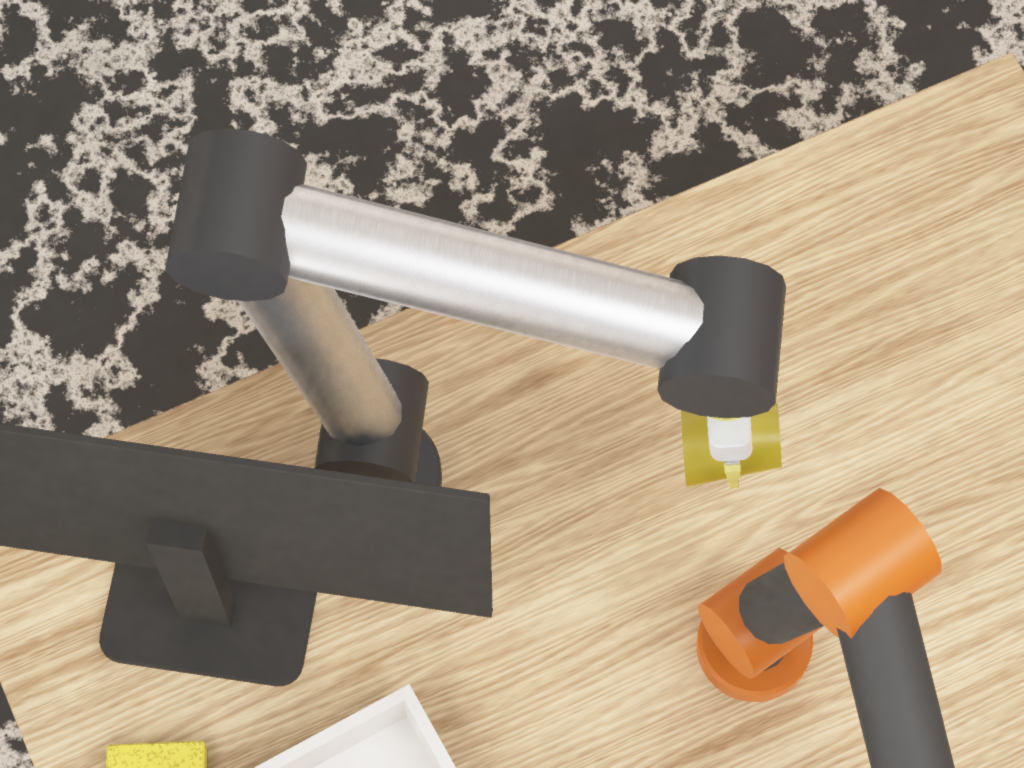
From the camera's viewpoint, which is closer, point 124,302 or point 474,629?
point 474,629

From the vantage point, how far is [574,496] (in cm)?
273.9

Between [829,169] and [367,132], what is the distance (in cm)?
93.8

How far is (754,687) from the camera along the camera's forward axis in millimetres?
2626

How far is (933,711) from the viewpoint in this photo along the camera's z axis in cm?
214.8

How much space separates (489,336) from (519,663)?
377 mm

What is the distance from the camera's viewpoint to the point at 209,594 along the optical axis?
8.419 feet

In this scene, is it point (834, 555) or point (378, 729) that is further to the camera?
point (378, 729)

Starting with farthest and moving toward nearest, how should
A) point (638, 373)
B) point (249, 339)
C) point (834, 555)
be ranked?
1. point (249, 339)
2. point (638, 373)
3. point (834, 555)

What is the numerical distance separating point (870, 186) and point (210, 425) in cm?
79.7

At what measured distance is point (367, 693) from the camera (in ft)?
8.727

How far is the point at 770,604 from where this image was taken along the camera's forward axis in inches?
93.76

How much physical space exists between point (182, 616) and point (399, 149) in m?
1.124

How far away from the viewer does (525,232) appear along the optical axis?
11.678ft

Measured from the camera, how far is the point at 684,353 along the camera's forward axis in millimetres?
2177

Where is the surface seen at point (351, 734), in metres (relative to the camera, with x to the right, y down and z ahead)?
(-0.165, 0.361, 2.590)

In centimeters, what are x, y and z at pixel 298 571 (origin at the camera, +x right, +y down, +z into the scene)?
(-21.5, 18.9, 253.4)
